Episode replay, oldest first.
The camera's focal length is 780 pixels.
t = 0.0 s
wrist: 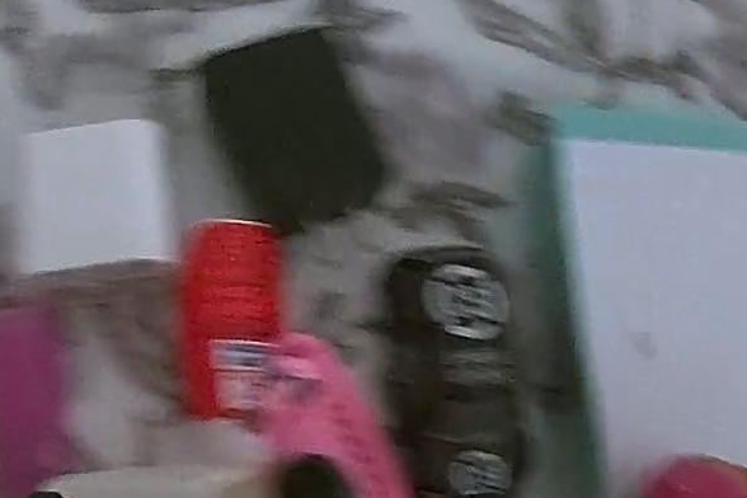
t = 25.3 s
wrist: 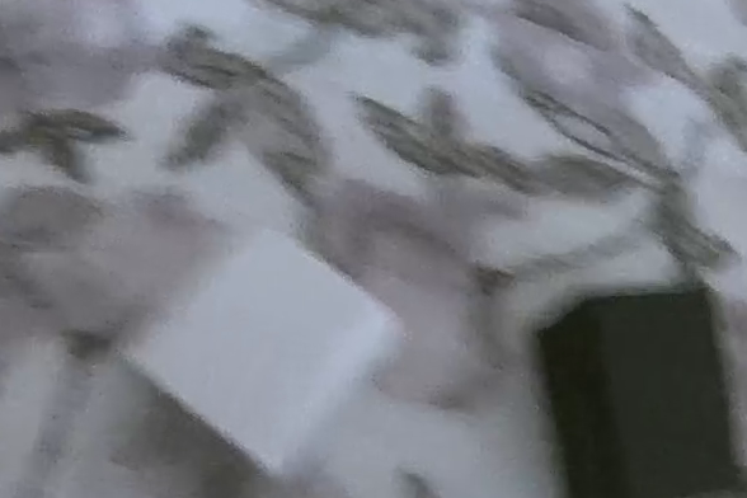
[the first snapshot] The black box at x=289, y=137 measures four centimetres across.
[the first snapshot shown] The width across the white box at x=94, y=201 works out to four centimetres.
